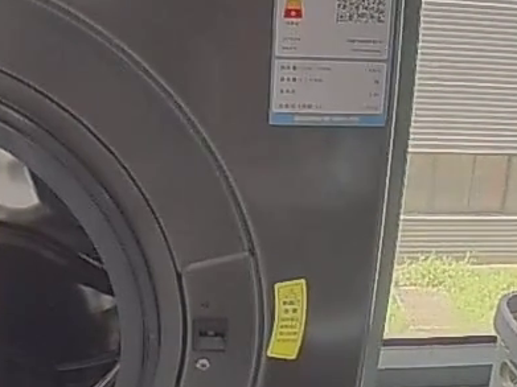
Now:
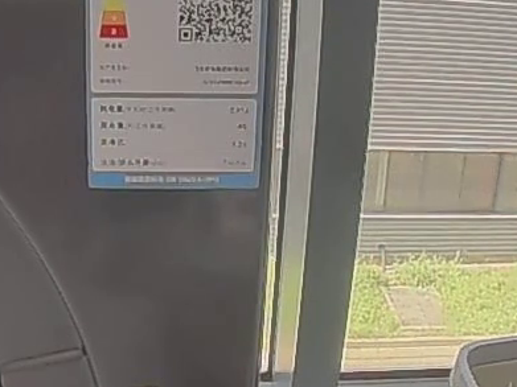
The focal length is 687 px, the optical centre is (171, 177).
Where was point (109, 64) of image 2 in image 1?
[288, 36]
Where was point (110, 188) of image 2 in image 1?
[283, 124]
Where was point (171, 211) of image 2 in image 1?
[324, 143]
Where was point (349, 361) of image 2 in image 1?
[389, 328]
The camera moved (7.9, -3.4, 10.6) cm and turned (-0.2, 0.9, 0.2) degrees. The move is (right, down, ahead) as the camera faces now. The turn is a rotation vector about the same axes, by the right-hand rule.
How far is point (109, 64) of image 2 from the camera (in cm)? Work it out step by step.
Match in image 1: (288, 36)
Lens distortion: small
Without the rotation = (288, 36) rotated by (0.2, -0.9, -0.2) degrees = (277, 33)
Shift in x = 277 - 109 = 168 px
Pixels from centre = 277 - 171 = 106 px
Depth = (focal length × move right - pixels from centre × move ahead) / shift = (687 × 7.9 - 106 × 10.6) / 168 = (5427.3 - 1123.6) / 168 = 4303.7 / 168 = 25.6 cm
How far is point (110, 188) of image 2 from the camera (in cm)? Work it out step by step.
Match in image 1: (283, 124)
Lens distortion: small
Without the rotation = (283, 124) rotated by (0.2, -0.9, -0.2) degrees = (272, 121)
Shift in x = 272 - 110 = 162 px
Pixels from centre = 272 - 171 = 101 px
Depth = (focal length × move right - pixels from centre × move ahead) / shift = (687 × 7.9 - 101 × 10.6) / 162 = (5427.3 - 1070.6) / 162 = 4356.7 / 162 = 26.9 cm
